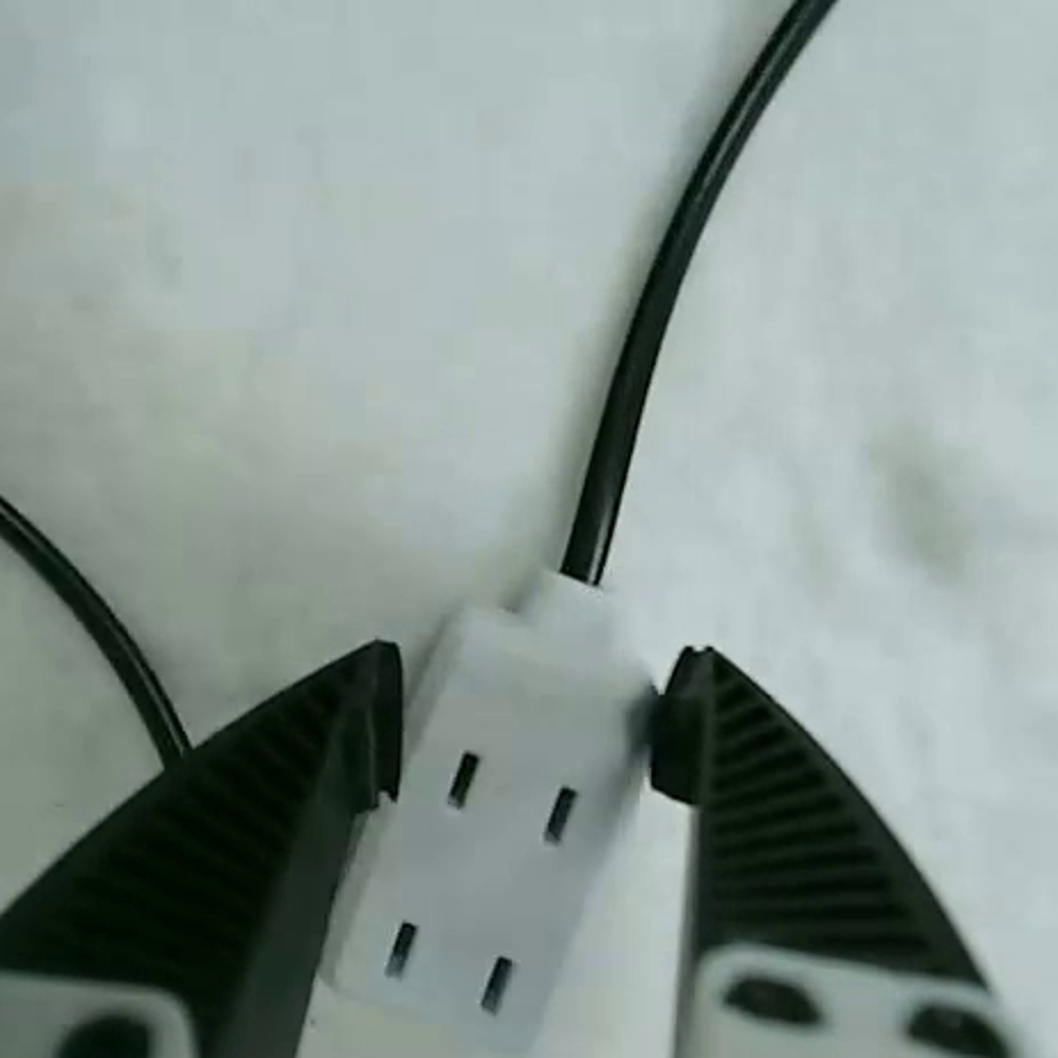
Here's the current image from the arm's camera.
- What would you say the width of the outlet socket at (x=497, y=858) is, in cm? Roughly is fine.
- It's about 3 cm across.
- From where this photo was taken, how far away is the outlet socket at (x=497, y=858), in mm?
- I'd say 130 mm.
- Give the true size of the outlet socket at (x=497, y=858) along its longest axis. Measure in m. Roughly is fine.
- It's about 0.06 m long.
